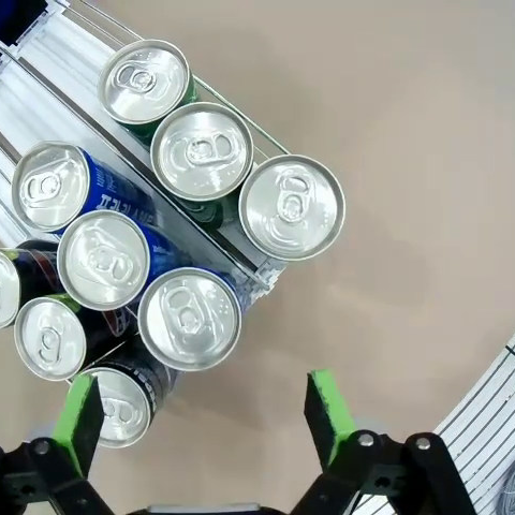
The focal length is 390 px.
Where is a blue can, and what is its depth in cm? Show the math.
Position in the image: (111, 254)
Edges: (84, 214), (142, 293)
Size in the image = sqrt((142 - 84)^2 + (293 - 214)^2) = 98 px
Physical size ≈ 5.1 cm
Distance = focal length * physical size / size in the image = 390 * 5.1 / 98 = 20.3 cm
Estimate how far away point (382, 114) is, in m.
0.309
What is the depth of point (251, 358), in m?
0.327
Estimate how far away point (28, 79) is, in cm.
34.9
